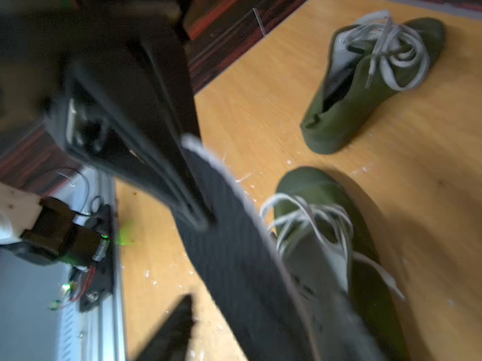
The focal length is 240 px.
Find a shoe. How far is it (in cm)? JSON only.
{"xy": [401, 48], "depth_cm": 29.4}
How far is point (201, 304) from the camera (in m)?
0.326
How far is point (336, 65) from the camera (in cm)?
33.6
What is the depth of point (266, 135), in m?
0.435
